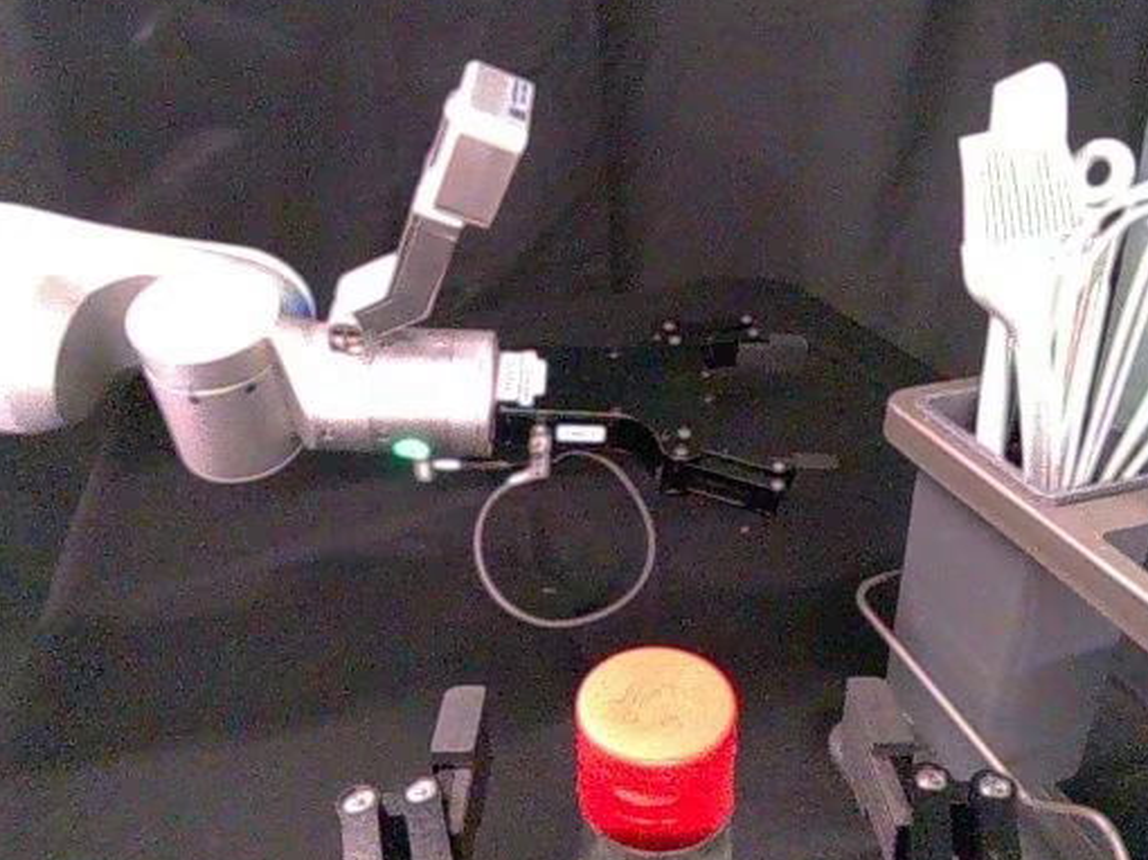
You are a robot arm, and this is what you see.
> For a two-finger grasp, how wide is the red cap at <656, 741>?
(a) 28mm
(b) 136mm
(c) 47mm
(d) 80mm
(a)
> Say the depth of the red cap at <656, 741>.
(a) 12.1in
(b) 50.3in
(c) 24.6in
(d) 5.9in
(d)
